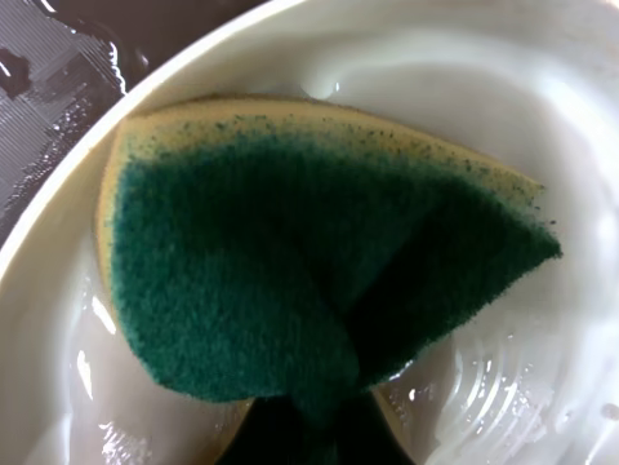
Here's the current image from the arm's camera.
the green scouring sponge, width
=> 2 inches
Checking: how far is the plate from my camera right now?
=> 4 inches
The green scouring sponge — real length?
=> 4 inches
